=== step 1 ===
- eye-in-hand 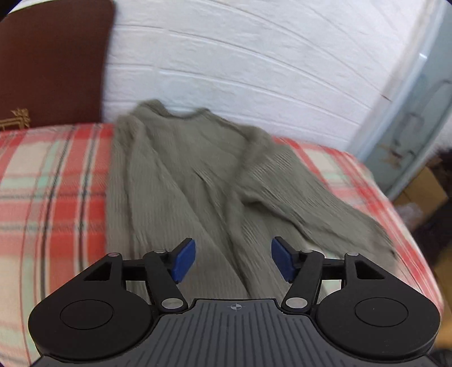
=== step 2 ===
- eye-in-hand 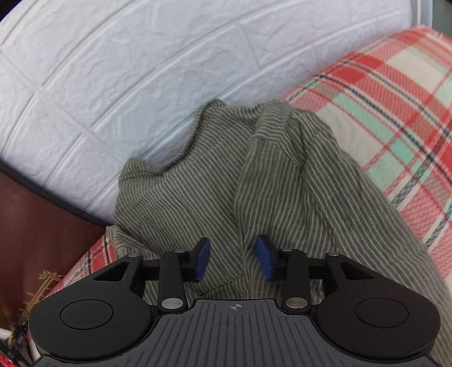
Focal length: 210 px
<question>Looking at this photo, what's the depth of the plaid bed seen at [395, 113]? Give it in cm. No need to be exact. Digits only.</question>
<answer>14</answer>
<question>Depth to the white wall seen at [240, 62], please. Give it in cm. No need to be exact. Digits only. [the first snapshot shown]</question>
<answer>34</answer>
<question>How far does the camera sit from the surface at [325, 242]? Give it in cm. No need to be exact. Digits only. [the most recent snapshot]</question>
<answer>12</answer>
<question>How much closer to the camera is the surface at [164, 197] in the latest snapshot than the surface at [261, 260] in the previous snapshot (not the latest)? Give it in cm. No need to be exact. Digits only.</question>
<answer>3</answer>
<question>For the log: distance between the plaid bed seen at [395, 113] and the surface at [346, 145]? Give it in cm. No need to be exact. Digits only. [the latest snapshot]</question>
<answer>7</answer>
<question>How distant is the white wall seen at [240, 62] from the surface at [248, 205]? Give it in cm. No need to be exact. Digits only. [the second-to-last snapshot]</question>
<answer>26</answer>
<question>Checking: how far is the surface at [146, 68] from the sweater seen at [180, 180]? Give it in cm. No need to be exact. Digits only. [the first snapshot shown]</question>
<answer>21</answer>
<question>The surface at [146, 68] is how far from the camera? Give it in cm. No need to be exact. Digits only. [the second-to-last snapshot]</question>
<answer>29</answer>
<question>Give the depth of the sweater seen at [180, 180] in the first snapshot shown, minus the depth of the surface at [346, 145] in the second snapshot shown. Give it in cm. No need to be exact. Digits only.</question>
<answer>11</answer>
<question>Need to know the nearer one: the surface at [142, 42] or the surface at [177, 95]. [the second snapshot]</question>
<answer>surface at [142, 42]</answer>
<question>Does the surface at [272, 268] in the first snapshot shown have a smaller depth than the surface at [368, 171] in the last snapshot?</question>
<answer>No.</answer>
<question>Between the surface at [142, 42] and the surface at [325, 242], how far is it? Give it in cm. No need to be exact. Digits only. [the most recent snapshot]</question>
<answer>22</answer>
